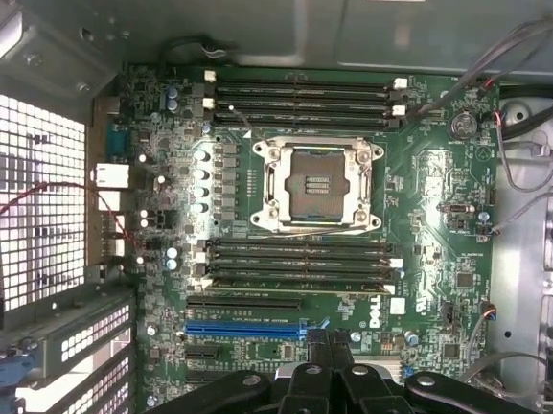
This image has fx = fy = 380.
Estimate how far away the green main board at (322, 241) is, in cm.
30.4
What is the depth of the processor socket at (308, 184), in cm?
29.5
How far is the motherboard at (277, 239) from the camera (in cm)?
30.3
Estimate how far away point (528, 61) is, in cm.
27.2
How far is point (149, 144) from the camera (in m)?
0.30
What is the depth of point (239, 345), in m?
0.30
